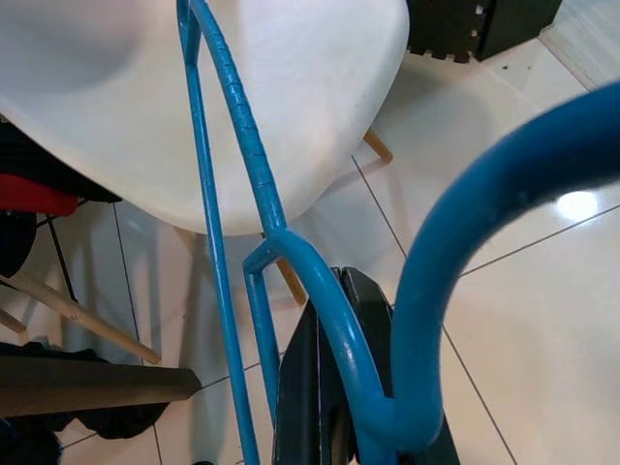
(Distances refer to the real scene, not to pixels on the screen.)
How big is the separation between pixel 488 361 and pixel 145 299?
710 mm

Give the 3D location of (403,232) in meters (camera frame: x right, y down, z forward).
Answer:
(0.190, 0.009, 0.802)

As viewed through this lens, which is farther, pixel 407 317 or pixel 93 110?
pixel 93 110

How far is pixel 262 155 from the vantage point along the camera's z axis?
4.36 inches

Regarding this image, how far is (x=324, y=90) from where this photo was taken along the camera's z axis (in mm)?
448

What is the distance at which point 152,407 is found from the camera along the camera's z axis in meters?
0.782

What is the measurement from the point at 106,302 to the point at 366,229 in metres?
0.615

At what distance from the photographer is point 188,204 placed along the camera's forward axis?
406 mm

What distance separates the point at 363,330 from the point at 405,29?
0.532 metres

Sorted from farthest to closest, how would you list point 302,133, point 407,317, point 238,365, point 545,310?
point 545,310 > point 302,133 > point 238,365 > point 407,317

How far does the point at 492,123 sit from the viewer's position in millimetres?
843

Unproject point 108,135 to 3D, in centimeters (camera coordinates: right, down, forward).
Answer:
(-23.0, -10.6, 44.7)

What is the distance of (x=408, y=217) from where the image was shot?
81.0 centimetres

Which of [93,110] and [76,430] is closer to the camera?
[93,110]

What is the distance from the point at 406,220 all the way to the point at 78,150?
1.947 ft

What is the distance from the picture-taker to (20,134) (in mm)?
465

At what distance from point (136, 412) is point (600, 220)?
0.966 m

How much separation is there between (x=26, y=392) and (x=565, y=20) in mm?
1198

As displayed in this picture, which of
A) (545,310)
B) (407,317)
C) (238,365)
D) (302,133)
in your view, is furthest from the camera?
(545,310)

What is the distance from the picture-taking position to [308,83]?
0.456 meters

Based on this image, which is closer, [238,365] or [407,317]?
[407,317]

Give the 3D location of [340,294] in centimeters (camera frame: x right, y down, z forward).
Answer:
(0.6, 1.2, 7.2)

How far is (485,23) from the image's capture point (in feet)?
2.786
